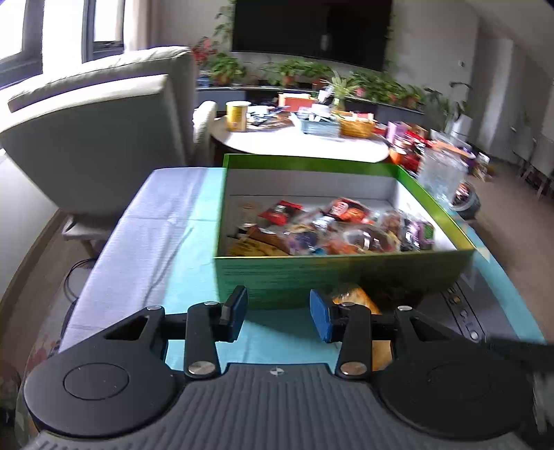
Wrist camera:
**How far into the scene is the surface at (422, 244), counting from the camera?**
247 mm.

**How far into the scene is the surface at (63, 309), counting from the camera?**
689 mm.

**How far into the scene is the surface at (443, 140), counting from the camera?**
2346 mm.

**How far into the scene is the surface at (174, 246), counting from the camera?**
290 mm.

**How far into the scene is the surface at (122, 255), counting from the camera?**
268 mm.

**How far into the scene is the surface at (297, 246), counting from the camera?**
268 mm.

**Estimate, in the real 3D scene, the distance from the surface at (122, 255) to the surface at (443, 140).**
3107 mm.

